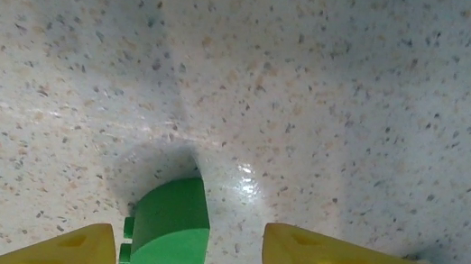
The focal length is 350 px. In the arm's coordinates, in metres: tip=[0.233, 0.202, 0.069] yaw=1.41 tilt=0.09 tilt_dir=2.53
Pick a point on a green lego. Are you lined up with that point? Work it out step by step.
Green lego: at (169, 226)
Where the gripper would land: (182, 140)
Offset right in the image ~ -0.006 m
Offset up in the image ~ -0.024 m
Image right, in the arm's axes = (cos(yaw), sin(yaw)) = (cos(1.41), sin(1.41)) = (0.160, 0.987)
Image up, in the arm's axes = (-sin(yaw), cos(yaw)) = (-0.987, 0.160)
Move = offset right * image right + offset up * image up = -0.006 * (0.160, 0.987) + (-0.024) * (-0.987, 0.160) = (0.023, -0.010) m
Goal = tip + move = (0.233, 0.202) + (0.023, -0.010) = (0.256, 0.192) m
Length of the move = sqrt(0.023**2 + (-0.010)**2) = 0.025 m
Lined up (within 0.02 m)? 0.025 >= 0.02, so no
